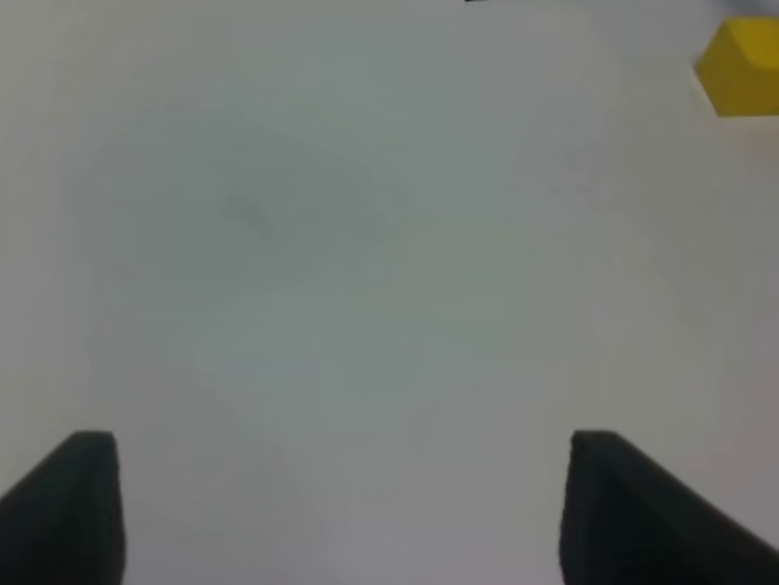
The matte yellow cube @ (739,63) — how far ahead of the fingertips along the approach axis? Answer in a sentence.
The remaining forward travel before the fingers are even with the matte yellow cube @ (739,63) is 364 millimetres.
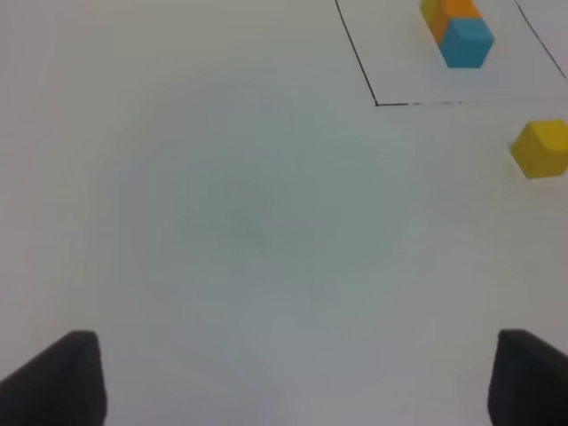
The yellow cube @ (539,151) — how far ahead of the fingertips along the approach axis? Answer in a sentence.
The remaining forward travel before the fingers are even with the yellow cube @ (539,151) is 368 millimetres.
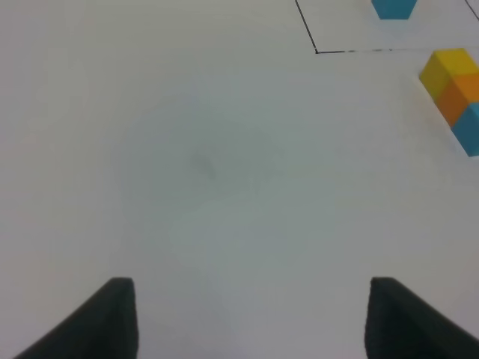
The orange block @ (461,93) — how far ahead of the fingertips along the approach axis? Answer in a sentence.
The remaining forward travel before the fingers are even with the orange block @ (461,93) is 353 millimetres.
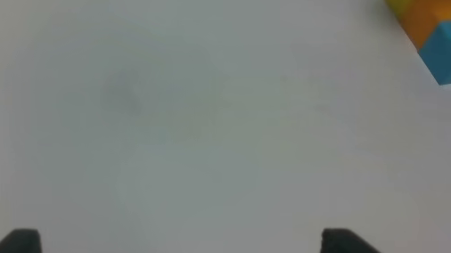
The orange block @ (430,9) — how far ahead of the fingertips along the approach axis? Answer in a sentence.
The remaining forward travel before the fingers are even with the orange block @ (430,9) is 352 millimetres.
